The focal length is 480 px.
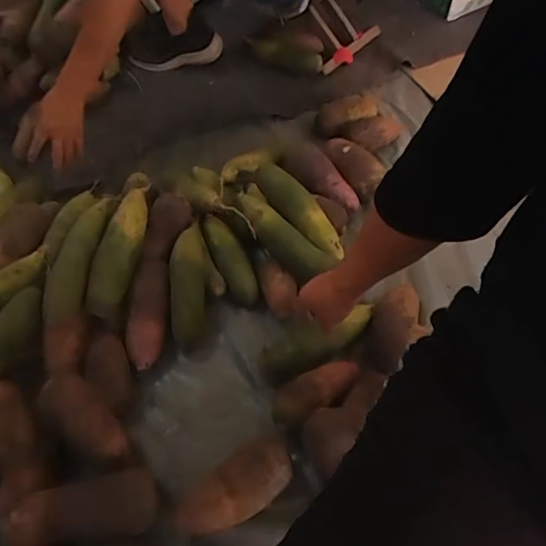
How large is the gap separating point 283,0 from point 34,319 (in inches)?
31.41

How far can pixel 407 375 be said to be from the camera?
15.78 inches

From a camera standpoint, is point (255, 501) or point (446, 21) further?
point (446, 21)

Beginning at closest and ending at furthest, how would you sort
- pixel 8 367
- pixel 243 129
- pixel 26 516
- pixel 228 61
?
pixel 26 516 < pixel 8 367 < pixel 243 129 < pixel 228 61

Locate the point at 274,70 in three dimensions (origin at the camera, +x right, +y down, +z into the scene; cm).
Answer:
(0.5, -51.6, 121.7)

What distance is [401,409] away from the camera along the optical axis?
380 mm

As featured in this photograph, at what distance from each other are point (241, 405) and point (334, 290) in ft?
0.87

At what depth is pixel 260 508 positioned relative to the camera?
0.59 metres

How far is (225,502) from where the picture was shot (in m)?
0.58

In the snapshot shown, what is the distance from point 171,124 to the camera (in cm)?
123.3

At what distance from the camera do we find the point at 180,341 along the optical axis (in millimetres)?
749

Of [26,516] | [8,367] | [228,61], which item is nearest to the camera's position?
[26,516]

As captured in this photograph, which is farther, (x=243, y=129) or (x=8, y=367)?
(x=243, y=129)

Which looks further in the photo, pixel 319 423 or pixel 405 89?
pixel 405 89

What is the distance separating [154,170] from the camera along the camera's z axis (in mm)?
1089

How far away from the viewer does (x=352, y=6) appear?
3.665 ft

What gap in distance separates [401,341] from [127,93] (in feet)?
2.85

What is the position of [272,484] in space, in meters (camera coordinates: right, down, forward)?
(0.000, 0.258, 0.584)

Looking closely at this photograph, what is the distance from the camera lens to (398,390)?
39.3 cm

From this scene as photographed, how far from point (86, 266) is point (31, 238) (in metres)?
0.14

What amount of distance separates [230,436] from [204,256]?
0.30m

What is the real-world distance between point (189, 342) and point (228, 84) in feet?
2.46

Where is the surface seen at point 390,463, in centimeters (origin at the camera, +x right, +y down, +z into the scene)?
(8.4, 13.7, 34.3)
